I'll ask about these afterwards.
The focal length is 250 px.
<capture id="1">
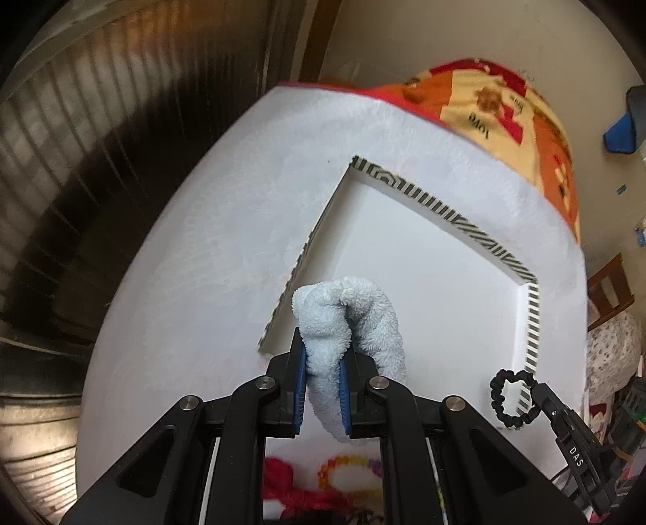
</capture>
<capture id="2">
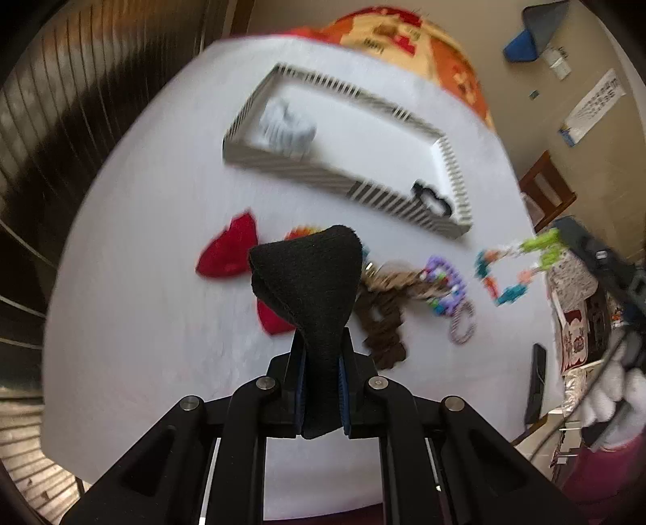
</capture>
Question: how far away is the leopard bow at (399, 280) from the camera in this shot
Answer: 9 inches

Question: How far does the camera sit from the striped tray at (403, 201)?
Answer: 11 inches

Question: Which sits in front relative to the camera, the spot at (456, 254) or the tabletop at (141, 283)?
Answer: the tabletop at (141, 283)

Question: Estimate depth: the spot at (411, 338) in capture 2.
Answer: 10 inches

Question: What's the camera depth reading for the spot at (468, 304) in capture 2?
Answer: 11 inches

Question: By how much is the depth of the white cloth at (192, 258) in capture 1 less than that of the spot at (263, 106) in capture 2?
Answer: 3 inches

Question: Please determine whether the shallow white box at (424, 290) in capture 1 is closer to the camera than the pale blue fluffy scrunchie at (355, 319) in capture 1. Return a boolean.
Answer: false

